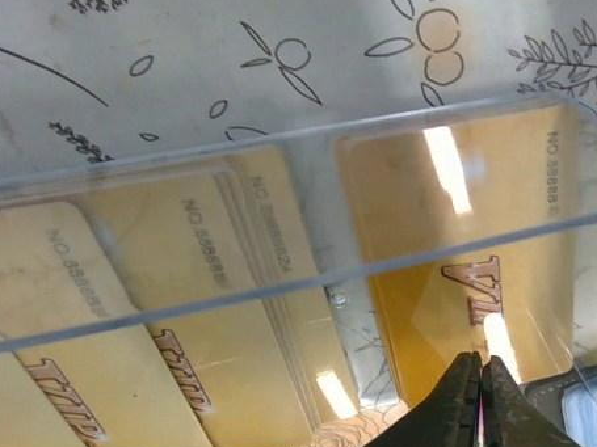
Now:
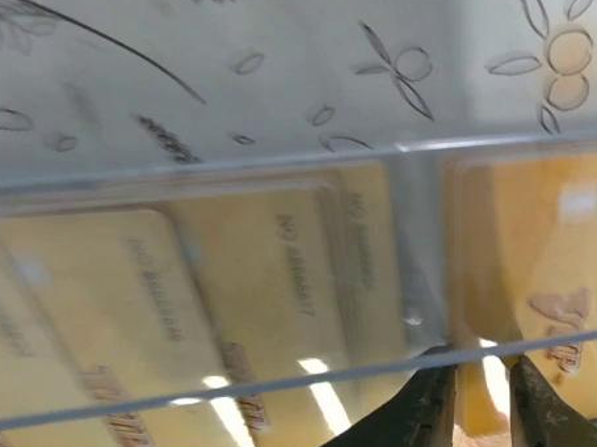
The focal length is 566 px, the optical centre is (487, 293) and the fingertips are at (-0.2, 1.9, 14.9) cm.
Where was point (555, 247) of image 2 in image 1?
[456, 215]
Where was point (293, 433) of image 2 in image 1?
[237, 412]
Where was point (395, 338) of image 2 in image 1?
[321, 316]
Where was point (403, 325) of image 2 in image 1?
[328, 304]
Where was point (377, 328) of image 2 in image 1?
[298, 306]
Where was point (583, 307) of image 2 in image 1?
[495, 272]
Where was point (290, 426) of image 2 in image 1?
[231, 405]
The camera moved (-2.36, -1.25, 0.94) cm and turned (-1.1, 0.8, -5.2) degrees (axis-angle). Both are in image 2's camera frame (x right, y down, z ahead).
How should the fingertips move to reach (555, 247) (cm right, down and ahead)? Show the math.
Match in image 1: (456, 215)
Lens distortion: small
With the camera's turn undone = (456, 215) rotated by (1.1, -0.8, 5.2) degrees = (456, 201)
Parallax in x = 456 - 555 = -99 px
Pixels from centre = 456 - 487 = -31 px
Depth = (focal length * move right - pixels from centre * move ahead) / parallax = (566 * (-2.36) - (-31) * 0.94) / (-99) = (-1335.76 - (-29.14)) / (-99) = -1306.62 / (-99) = 13.2 cm
Right of the camera = (x - centre x) * depth / focal length = (555 - 487) * 13.2 / 566 = 1.6 cm
Down from the camera = (y - centre y) * depth / focal length = (247 - 293) * 13.2 / 566 = -1.1 cm
From the fingertips = (right, down, depth) - fingertips = (1.6, -1.1, 13.2) - (-0.2, 1.9, 14.9) = (1.8, -3.0, -1.7) cm
Between the fingers? no
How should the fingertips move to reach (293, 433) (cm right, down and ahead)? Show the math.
Match in image 1: (237, 412)
Lens distortion: small
With the camera's turn undone = (237, 412) rotated by (1.1, -0.8, 5.2) degrees = (219, 378)
Parallax in x = 219 - 293 = -74 px
Pixels from centre = 219 - 487 = -268 px
Depth = (focal length * move right - pixels from centre * move ahead) / parallax = (566 * (-2.36) - (-268) * 0.94) / (-74) = (-1335.76 - (-251.92)) / (-74) = -1083.84 / (-74) = 14.6 cm
Right of the camera = (x - centre x) * depth / focal length = (293 - 487) * 14.6 / 566 = -5.0 cm
Down from the camera = (y - centre y) * depth / focal length = (433 - 293) * 14.6 / 566 = 3.6 cm
From the fingertips = (right, down, depth) - fingertips = (-5.0, 3.6, 14.6) - (-0.2, 1.9, 14.9) = (-4.8, 1.7, -0.3) cm
Between the fingers? maybe
